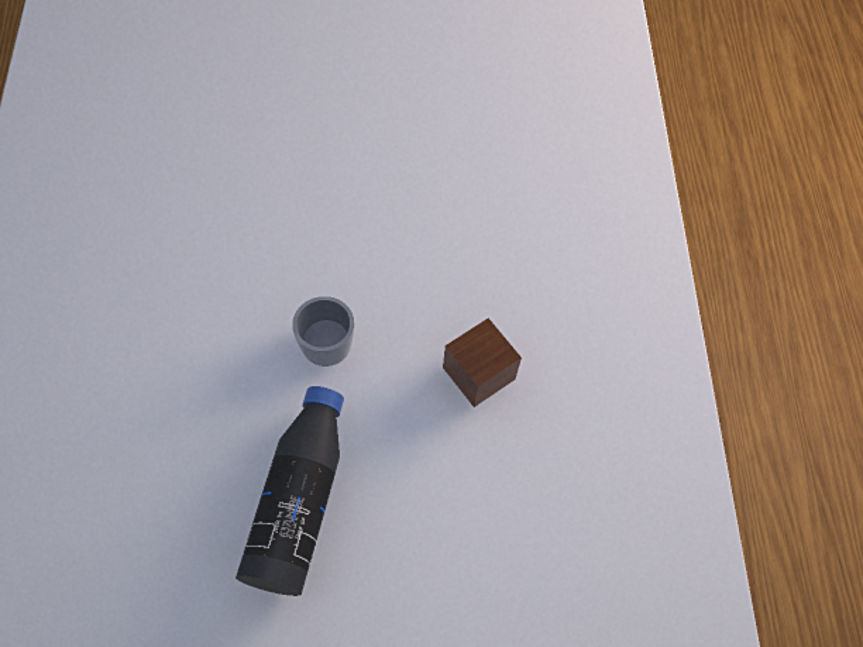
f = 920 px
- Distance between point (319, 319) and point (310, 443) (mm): 126
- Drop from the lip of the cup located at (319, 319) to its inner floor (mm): 30
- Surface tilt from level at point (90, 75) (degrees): 0
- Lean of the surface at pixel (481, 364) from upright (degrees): 90
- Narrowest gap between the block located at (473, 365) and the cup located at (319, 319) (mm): 74
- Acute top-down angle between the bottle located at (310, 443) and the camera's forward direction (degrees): 9
